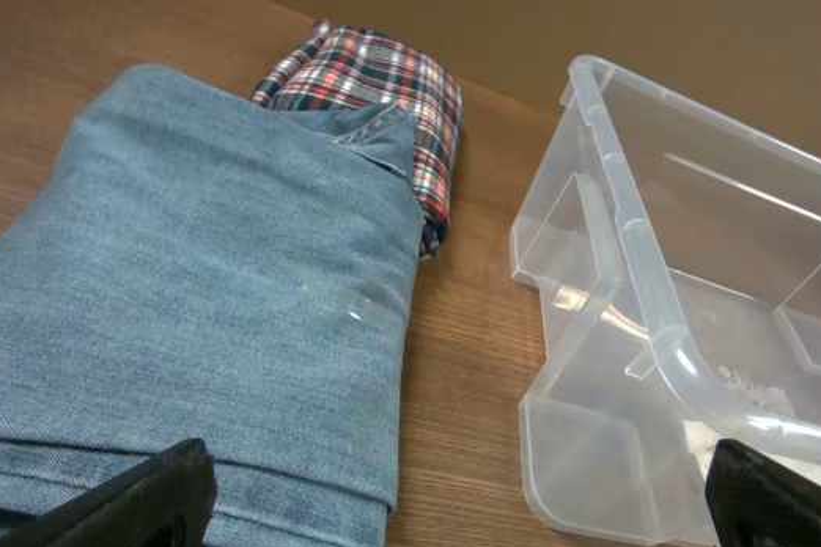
1. If I want the fingers aimed exactly at the plaid cloth at 379,95, how do I shift them without going forward (m)? Return JSON. Use signs: + is left and down.
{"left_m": 0.062, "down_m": -0.034}
2. So is the jeans at 197,315 left of the fingers, or right of them? Return JSON.
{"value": "left"}
3. gripper pushed 0.1 m where it points... still short of the plaid cloth at 379,95? Return JSON.
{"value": true}
